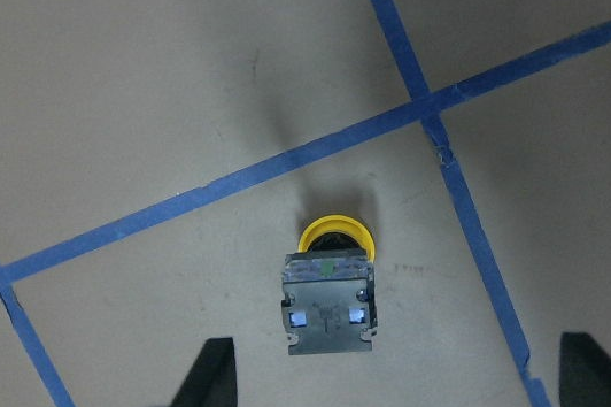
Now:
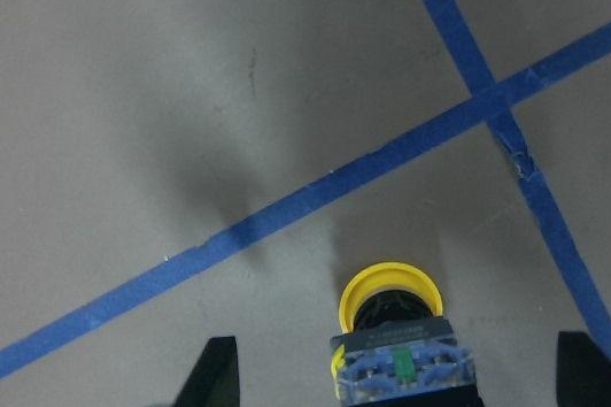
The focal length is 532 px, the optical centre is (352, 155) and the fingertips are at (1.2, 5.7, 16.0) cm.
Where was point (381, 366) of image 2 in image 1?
[312, 268]
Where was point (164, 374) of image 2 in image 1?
[167, 278]
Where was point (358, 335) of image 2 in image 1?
[303, 253]
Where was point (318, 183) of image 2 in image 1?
[294, 151]
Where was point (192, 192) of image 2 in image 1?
[202, 147]
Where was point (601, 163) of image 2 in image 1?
[503, 161]
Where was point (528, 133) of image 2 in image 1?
[450, 133]
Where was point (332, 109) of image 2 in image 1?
[310, 99]
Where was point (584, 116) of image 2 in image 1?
[492, 125]
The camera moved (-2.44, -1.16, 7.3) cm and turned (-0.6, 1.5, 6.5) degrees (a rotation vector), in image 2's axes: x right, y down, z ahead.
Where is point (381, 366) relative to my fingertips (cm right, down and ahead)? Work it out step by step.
Same point in image 1: (312, 268)
Lens distortion: small
Without the rotation = (312, 268) rotated by (0.6, -1.5, -6.5) degrees = (311, 267)
Disparity in y = 267 - 366 = -99 px
Pixels from centre = 267 - 155 = 112 px
Depth = (focal length × move down - pixels from centre × move ahead) / disparity = (532 × (-1.16) - 112 × 7.3) / (-99) = (-617.12 - 817.6) / (-99) = -1434.72 / (-99) = 14.5 cm
Right of the camera = (x - centre x) × depth / focal length = (381 - 352) × 14.5 / 532 = 0.8 cm
Down from the camera = (y - centre y) × depth / focal length = (366 - 155) × 14.5 / 532 = 5.8 cm
Offset = (right, down, depth) - fingertips = (0.8, 5.8, 14.5) - (1.2, 5.7, 16.0) = (-0.4, 0.1, -1.5) cm
Between the fingers? yes
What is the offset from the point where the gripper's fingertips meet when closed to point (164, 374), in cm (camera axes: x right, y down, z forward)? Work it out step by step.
Same point in image 1: (167, 278)
Lens distortion: small
Without the rotation = (167, 278) rotated by (0.6, -1.5, -6.5) degrees = (167, 294)
Disparity in y = 294 - 374 = -80 px
Pixels from centre = 294 - 155 = 139 px
Depth = (focal length × move down - pixels from centre × move ahead) / disparity = (532 × (-1.16) - 139 × 7.3) / (-80) = (-617.12 - 1014.7) / (-80) = -1631.82 / (-80) = 20.4 cm
Right of the camera = (x - centre x) × depth / focal length = (164 - 352) × 20.4 / 532 = -7.2 cm
Down from the camera = (y - centre y) × depth / focal length = (374 - 155) × 20.4 / 532 = 8.4 cm
Offset = (right, down, depth) - fingertips = (-7.2, 8.4, 20.4) - (1.2, 5.7, 16.0) = (-8.4, 2.7, 4.4) cm
Between the fingers? no
